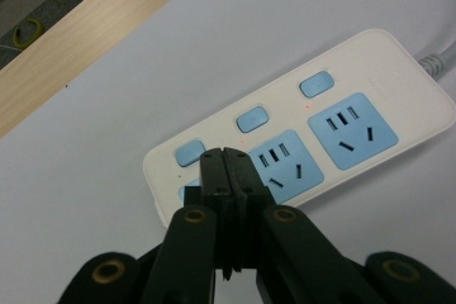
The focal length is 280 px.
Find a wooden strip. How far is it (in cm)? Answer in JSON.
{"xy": [101, 20], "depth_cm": 28.6}
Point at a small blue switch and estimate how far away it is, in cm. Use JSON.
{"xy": [318, 84], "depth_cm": 15.8}
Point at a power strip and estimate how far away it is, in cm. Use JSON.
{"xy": [357, 105], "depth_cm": 15.0}
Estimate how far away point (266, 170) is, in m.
0.154
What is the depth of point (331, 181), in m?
0.144
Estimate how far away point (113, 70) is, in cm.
23.7
